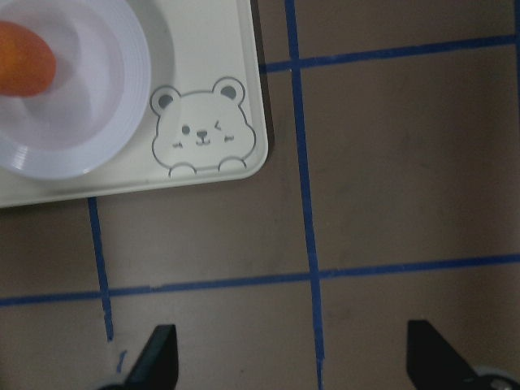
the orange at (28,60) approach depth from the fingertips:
22 centimeters
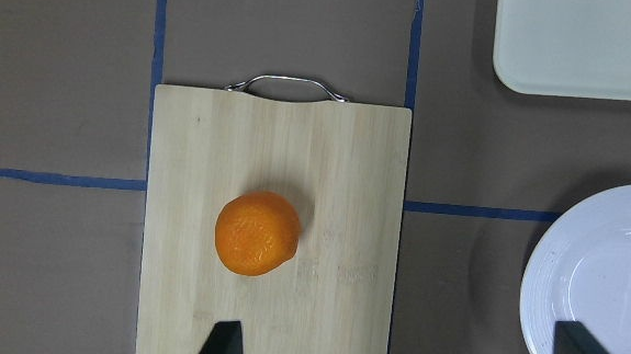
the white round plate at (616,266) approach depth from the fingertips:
33 centimeters
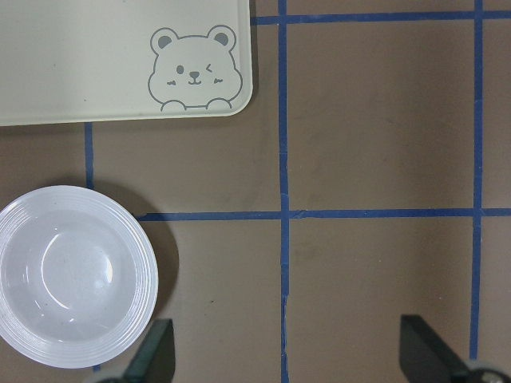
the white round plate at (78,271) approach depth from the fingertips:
30 centimeters
